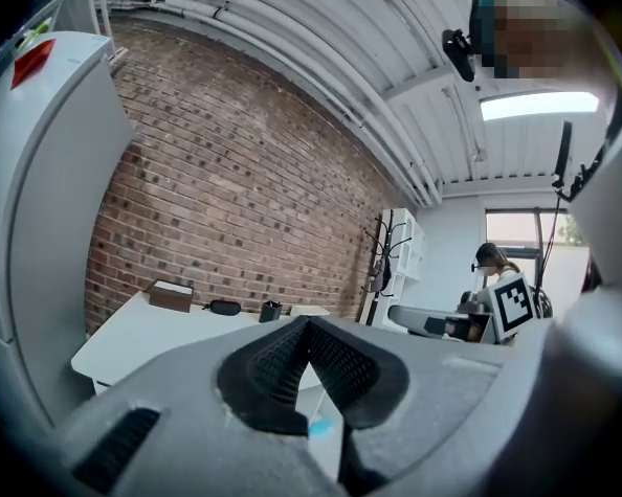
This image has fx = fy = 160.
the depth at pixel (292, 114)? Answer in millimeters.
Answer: 989
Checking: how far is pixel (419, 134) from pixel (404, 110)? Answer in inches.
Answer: 16.2
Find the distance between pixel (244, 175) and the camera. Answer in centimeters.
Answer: 85.1
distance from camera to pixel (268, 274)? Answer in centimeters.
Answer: 100.7
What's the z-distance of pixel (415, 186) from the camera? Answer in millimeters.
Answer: 2053
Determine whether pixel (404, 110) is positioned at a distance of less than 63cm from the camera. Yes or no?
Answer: no
